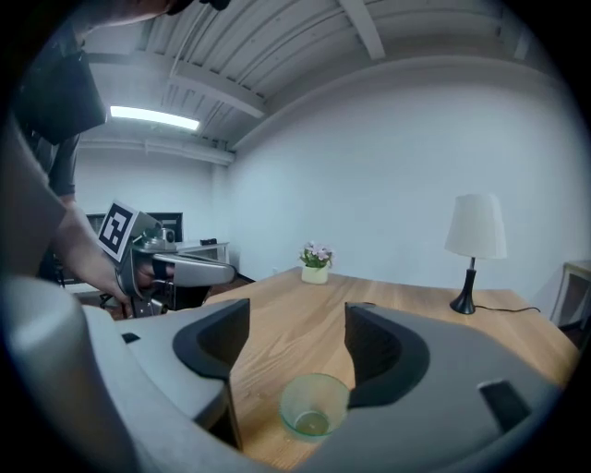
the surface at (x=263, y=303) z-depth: 46 cm.
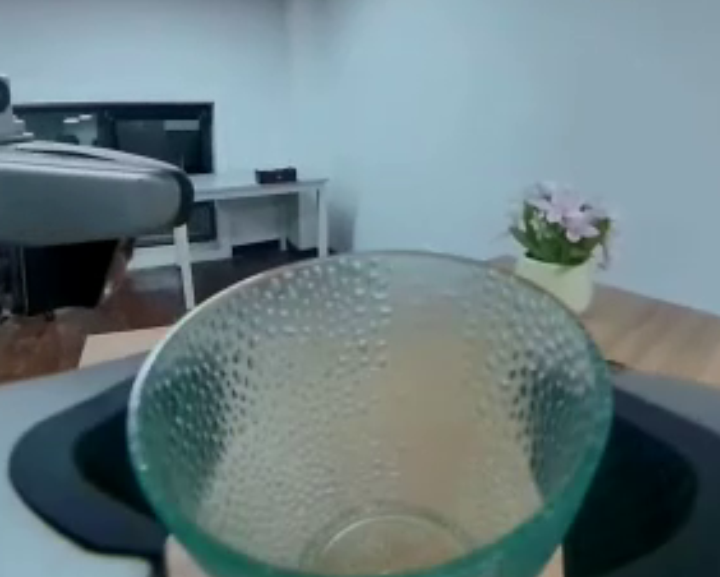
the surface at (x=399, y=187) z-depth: 209 cm.
